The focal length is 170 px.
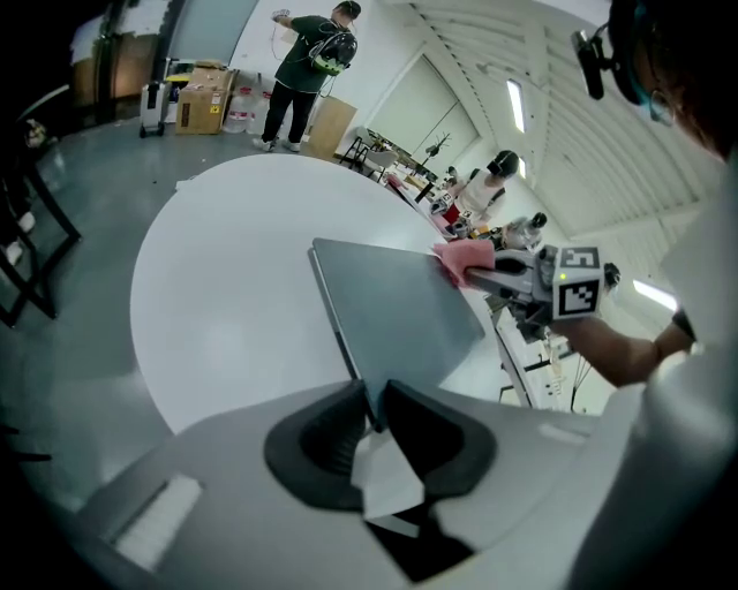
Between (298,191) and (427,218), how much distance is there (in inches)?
44.13

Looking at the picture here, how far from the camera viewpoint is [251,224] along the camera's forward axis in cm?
12.8

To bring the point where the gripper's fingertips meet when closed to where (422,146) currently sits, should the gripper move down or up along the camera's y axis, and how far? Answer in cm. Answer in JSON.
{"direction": "up", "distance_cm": 396.2}

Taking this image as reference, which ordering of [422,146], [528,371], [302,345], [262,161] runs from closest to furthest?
[302,345], [262,161], [528,371], [422,146]

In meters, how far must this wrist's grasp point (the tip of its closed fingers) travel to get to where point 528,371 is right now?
1.405

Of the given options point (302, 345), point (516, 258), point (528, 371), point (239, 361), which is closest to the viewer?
point (239, 361)

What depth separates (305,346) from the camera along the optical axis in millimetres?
105

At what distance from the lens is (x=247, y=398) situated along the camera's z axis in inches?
3.06

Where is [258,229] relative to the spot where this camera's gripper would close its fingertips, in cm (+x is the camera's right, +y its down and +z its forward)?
(-10.8, -10.8, 2.0)

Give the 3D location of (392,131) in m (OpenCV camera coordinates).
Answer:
(0.408, -3.625, 3.074)

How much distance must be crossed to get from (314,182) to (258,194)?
9.8 centimetres

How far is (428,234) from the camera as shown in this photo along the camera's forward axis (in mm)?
379

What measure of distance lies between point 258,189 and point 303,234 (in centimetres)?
8.0

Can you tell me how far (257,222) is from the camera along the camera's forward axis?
0.132 metres

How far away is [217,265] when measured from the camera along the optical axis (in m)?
0.095

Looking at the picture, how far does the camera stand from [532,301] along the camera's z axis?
0.651 ft

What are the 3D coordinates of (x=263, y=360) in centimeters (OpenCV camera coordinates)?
(-6.4, 3.9, 8.7)

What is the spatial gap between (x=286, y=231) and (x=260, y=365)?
11.9 centimetres

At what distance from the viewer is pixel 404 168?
4.102m

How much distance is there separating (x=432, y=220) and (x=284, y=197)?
118.6 centimetres

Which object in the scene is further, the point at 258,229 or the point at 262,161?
the point at 262,161

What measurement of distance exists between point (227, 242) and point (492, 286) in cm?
32.2

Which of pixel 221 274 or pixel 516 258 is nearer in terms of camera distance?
pixel 221 274

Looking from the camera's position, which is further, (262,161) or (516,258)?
(516,258)

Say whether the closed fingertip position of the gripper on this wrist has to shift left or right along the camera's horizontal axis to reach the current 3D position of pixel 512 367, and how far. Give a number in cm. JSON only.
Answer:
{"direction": "right", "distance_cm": 89.7}

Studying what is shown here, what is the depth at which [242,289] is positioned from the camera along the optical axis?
10.0 cm

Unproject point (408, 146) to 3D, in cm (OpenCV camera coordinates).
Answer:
(87.2, -371.7, 362.0)
